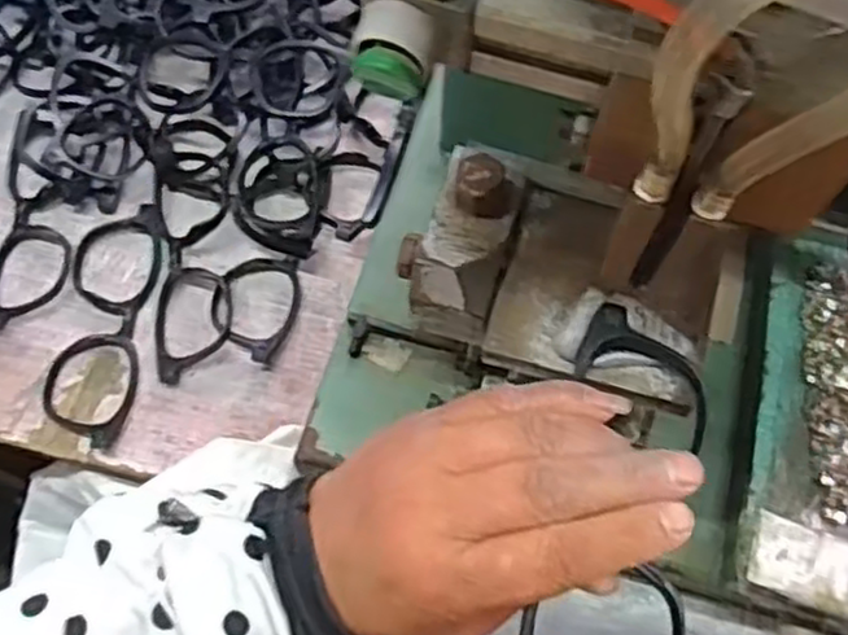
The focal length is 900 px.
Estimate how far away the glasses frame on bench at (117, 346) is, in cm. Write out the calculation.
Endpoints: (149, 205), (92, 447)
Real size ≈ 13.9 cm
Size in pixels = √((149 - 92)² + (447 - 205)²) = 249 px
Depth = focal length · real size / size in pixels = 900 · 13.9 / 249 = 50.2 cm
